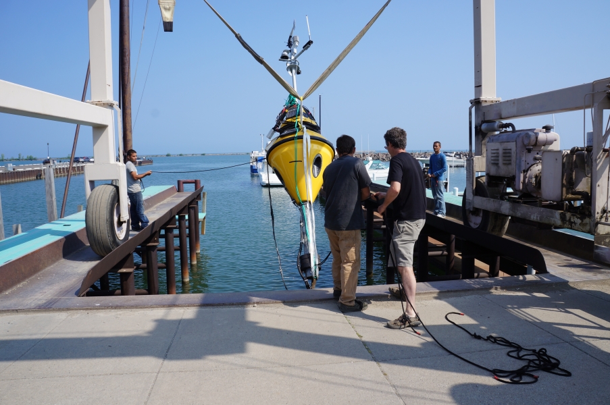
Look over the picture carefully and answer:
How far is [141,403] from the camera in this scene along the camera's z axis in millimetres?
3088

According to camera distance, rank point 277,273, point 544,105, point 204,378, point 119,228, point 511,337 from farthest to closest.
point 277,273 > point 119,228 > point 544,105 > point 511,337 > point 204,378

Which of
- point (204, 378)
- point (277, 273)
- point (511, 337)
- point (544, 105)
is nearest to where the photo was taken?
point (204, 378)

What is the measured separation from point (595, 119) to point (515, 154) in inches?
72.0

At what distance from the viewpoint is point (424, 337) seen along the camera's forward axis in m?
4.12

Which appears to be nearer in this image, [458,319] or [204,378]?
[204,378]

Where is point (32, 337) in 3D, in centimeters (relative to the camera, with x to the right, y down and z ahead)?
(-243, 120, 417)

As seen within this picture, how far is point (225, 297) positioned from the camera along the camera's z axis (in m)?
5.15

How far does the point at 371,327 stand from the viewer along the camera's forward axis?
4371mm

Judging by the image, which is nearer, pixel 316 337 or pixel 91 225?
pixel 316 337

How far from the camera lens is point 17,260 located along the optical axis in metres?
5.91

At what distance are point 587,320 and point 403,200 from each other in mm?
2034

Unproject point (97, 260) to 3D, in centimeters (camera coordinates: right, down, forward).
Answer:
(-326, 92, 736)

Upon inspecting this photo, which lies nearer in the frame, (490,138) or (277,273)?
(490,138)

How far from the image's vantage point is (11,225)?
23906mm

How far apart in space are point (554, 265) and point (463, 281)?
1479 mm

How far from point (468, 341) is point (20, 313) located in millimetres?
4354

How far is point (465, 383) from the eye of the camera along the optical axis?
129 inches

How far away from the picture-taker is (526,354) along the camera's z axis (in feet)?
12.0

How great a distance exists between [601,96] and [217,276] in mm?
10512

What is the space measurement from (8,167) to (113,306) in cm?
6995

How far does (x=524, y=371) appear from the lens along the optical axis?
3.39 meters

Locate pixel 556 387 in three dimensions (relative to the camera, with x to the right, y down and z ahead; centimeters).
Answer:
(172, 127, 321)
